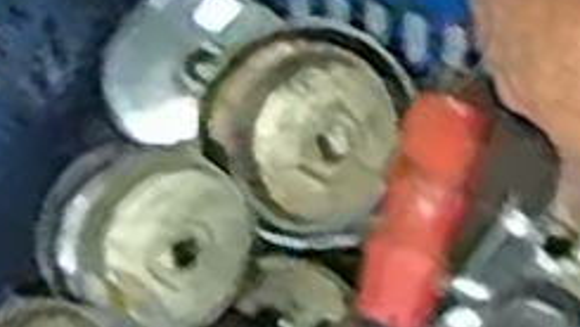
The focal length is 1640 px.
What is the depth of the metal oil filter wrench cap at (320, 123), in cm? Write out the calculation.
Edges: (306, 26), (306, 247)
True size ≈ 9.9 cm
Size in the image = 247 - 26 = 221 px
Depth = focal length * true size / size in the image = 1640 * 9.9 / 221 = 73.5 cm
